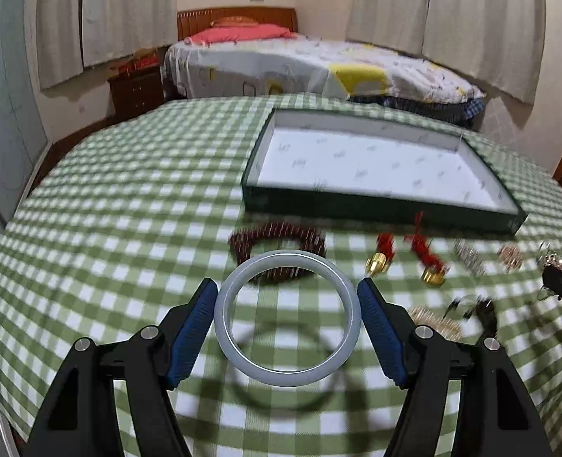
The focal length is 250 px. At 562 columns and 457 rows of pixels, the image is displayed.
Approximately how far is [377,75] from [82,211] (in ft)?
2.50

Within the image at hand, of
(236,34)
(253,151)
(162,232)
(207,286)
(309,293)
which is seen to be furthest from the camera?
(236,34)

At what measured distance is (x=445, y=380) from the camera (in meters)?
0.05

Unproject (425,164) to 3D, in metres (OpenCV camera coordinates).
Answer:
(0.209, -0.092, 0.312)

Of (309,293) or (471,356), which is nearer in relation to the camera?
(471,356)

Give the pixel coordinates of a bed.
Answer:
[308,66]

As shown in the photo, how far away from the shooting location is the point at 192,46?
4.914ft

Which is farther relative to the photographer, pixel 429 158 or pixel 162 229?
pixel 429 158

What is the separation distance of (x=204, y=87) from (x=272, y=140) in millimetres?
1165

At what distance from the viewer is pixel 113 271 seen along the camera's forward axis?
0.599 ft

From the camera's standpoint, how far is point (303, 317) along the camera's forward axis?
0.536 feet

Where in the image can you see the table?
(125, 200)

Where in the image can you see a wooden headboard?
[274,17]

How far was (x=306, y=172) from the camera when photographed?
0.28m

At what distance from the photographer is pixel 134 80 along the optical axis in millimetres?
1497

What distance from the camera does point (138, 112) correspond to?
5.593 ft

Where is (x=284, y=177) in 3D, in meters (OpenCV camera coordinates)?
(0.004, -0.056, 0.275)

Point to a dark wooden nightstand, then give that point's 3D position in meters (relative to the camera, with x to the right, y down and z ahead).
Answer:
[136,89], at (-1.193, -1.112, 1.562)

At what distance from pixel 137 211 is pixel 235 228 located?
11.7 cm

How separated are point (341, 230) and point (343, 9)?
8.542 feet

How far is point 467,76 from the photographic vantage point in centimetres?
109.1
